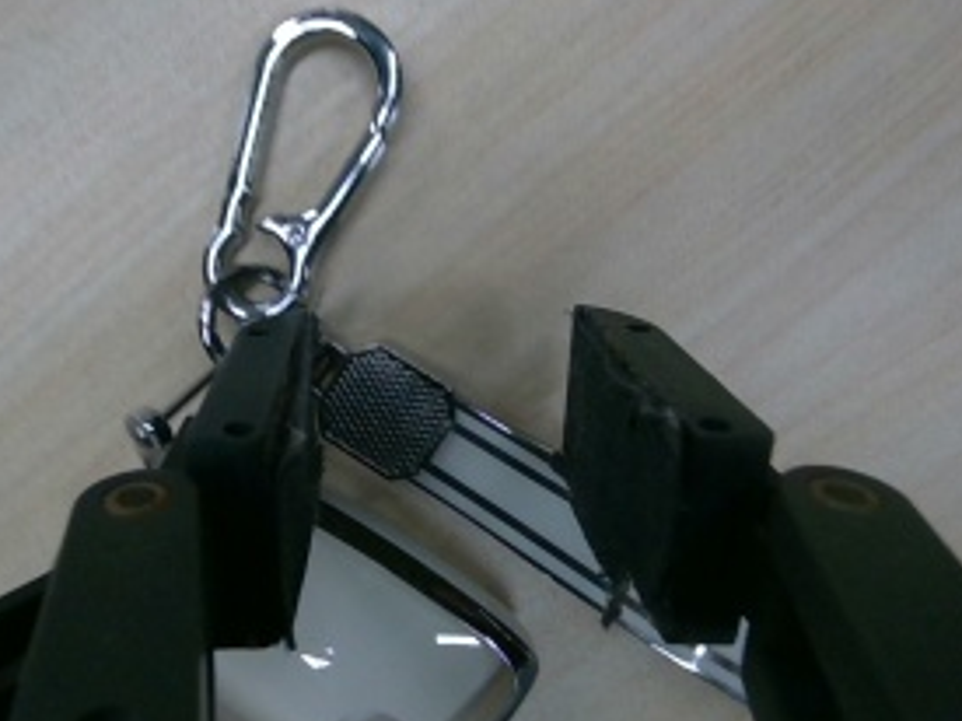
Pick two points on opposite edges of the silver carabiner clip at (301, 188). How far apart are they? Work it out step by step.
Physical size ≈ 1.7 cm
Edges: (232, 170), (346, 201)
Size in pixels = √((346 - 232)² + (201 - 170)²) = 118 px
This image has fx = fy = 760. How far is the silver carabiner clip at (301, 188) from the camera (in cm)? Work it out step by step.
Depth = focal length · physical size / size in pixels = 760 · 1.7 / 118 = 10.9 cm
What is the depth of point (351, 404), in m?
0.12
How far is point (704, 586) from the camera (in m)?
0.07
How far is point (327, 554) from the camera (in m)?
0.12
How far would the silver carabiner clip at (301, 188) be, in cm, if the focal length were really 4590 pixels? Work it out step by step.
Depth = focal length · physical size / size in pixels = 4590 · 1.7 / 118 = 66.1 cm
